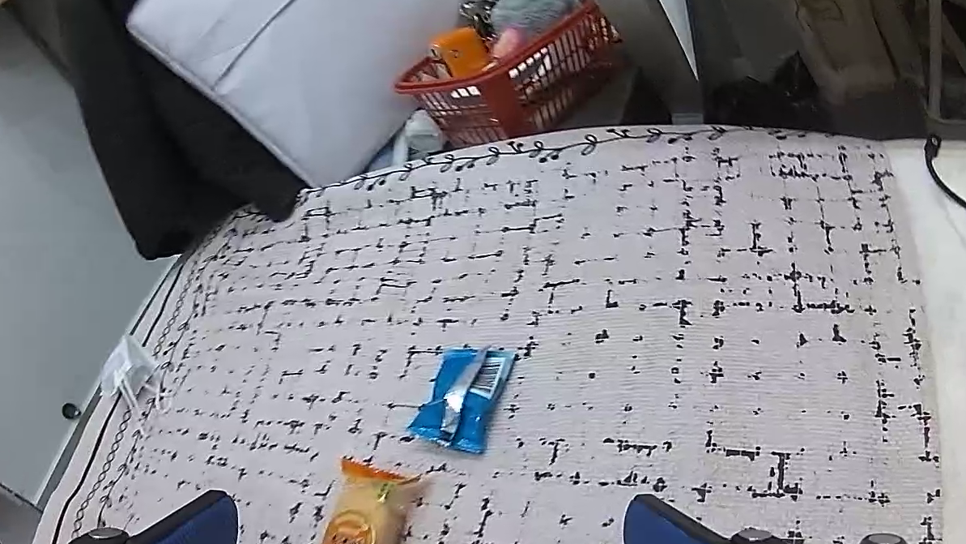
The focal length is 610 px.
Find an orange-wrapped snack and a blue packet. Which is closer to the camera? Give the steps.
Orange-wrapped snack: at (363, 528), depth ≈ 30.3 cm
Blue packet: at (485, 367), depth ≈ 34.7 cm
Compare the depths: 30.3 < 34.7
Closer: orange-wrapped snack
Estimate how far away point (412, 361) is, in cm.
39.1
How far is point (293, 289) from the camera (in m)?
0.488
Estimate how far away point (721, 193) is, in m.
0.336
